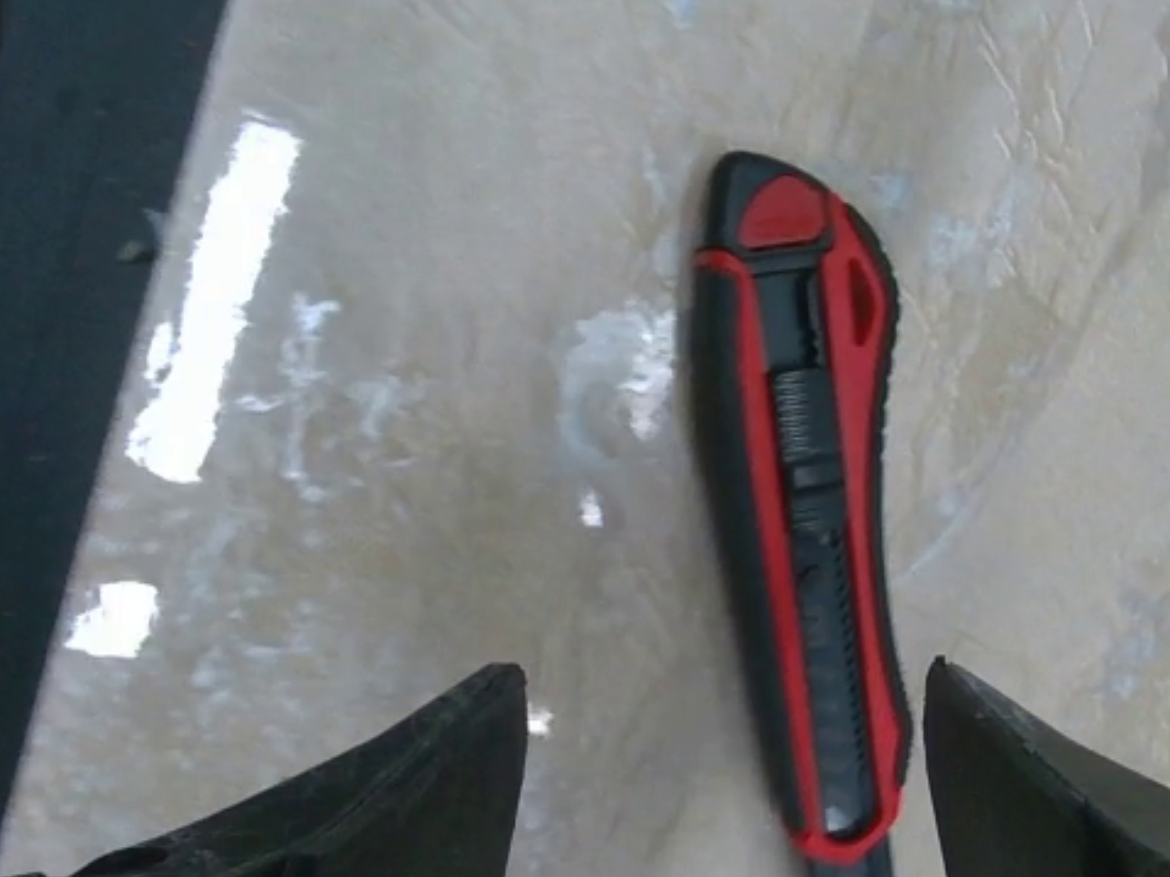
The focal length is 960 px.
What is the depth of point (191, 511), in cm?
17.5
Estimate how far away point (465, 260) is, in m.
0.179
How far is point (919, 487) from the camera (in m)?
0.214
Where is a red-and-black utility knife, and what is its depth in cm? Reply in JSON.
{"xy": [795, 284], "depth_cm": 17.9}
